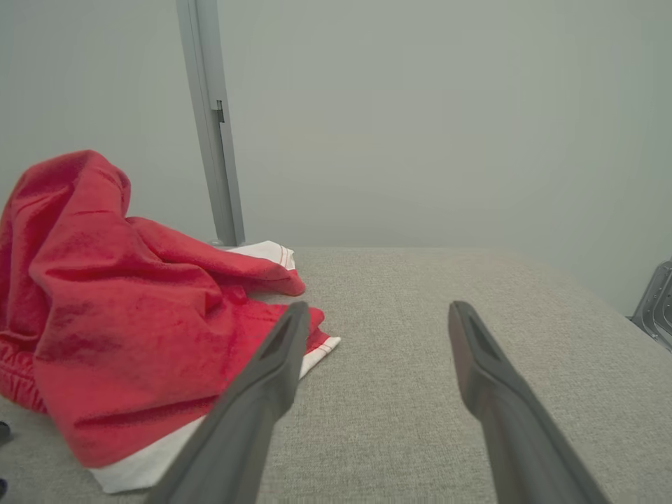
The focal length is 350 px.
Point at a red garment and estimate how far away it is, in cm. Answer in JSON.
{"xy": [112, 313], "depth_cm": 15.1}
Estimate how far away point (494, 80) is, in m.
0.60
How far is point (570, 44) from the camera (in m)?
0.58
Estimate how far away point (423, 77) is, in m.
0.59
